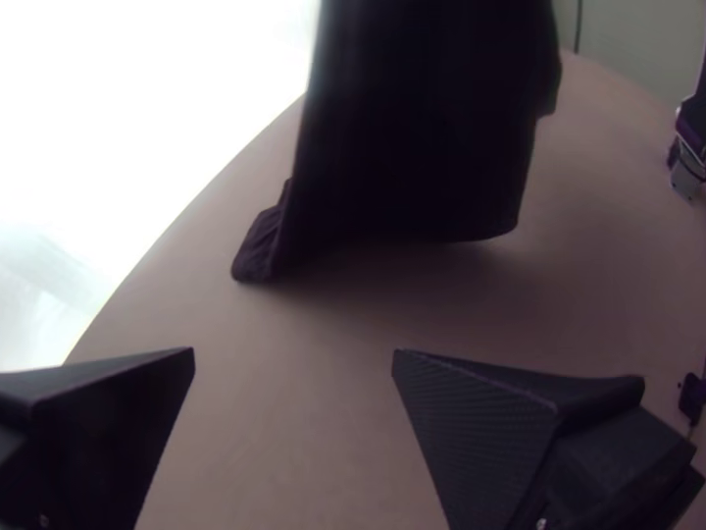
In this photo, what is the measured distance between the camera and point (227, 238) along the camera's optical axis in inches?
16.96

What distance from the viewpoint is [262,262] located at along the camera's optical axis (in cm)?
38.1

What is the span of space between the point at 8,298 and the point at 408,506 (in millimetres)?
658

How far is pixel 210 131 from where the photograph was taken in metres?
0.561

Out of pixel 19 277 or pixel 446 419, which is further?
pixel 19 277

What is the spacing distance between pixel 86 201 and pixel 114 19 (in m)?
0.308

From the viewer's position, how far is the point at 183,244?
1.454ft

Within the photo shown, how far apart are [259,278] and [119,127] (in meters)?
0.352

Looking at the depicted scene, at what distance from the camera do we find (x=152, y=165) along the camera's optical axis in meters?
0.496

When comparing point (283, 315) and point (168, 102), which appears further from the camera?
point (168, 102)

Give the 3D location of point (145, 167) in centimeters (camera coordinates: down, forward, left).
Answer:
(-17.4, 48.7, 35.0)

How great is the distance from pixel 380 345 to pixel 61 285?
1.797 feet

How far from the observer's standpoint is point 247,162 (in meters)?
0.502

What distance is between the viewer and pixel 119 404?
55 millimetres

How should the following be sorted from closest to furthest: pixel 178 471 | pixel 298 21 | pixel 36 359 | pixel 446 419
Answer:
pixel 446 419
pixel 178 471
pixel 36 359
pixel 298 21

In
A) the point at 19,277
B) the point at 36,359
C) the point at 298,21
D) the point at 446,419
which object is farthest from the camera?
the point at 298,21

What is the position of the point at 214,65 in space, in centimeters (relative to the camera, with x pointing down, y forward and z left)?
(-36.5, 49.6, 23.3)

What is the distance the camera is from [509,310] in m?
0.318

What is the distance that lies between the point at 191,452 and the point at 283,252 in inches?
9.69

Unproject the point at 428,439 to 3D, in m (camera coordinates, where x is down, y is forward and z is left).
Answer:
(0.050, 0.088, -0.024)

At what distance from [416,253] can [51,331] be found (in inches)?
25.43

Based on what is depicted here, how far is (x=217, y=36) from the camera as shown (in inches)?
18.43

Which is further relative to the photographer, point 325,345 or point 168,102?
point 168,102
